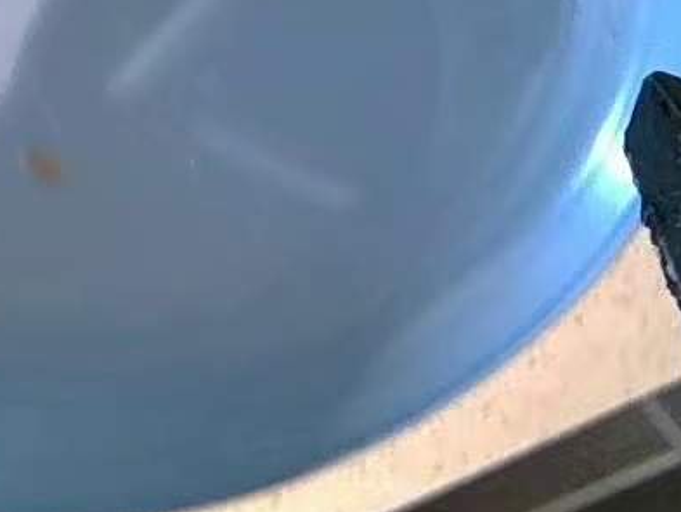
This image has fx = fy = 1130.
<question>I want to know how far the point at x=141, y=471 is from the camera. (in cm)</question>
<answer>The point at x=141, y=471 sits about 25.6 centimetres away.</answer>
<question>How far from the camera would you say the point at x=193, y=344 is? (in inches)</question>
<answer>The point at x=193, y=344 sits about 10.2 inches away.</answer>
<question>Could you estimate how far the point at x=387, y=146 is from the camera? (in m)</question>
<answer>0.238 metres.</answer>
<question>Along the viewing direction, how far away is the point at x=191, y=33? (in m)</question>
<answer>Looks like 0.201 metres.</answer>
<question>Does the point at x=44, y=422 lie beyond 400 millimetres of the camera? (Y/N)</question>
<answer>N</answer>
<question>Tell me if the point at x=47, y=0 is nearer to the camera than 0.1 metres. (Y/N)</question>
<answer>N</answer>
